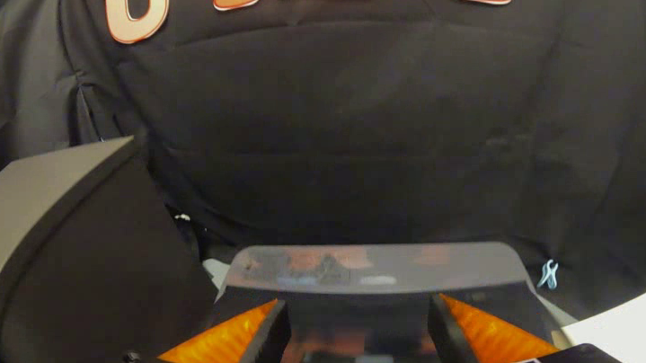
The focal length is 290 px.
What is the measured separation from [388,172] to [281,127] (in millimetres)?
328

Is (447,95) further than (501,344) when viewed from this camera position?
Yes

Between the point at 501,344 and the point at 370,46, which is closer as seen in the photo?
the point at 501,344

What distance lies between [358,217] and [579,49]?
0.891m

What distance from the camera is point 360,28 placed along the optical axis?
1.896ft

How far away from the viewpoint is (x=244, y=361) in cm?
8.9

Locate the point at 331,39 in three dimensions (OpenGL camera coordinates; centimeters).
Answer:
(1.0, 37.4, -60.8)

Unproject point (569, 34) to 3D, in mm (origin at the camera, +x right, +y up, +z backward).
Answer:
(597, 441, -448)

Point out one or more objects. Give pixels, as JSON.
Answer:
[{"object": "washing machine lid", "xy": [372, 270]}]

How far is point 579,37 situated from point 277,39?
0.782 meters

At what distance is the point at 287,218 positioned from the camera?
1.030 meters

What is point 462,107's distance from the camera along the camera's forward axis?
2.124ft

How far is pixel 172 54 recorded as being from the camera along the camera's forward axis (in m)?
0.699

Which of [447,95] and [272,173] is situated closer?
[447,95]

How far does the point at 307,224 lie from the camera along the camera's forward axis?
102.0cm

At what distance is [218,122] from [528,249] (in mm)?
1180

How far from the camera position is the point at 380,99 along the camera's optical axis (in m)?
0.679

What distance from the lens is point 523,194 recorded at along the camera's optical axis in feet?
2.502
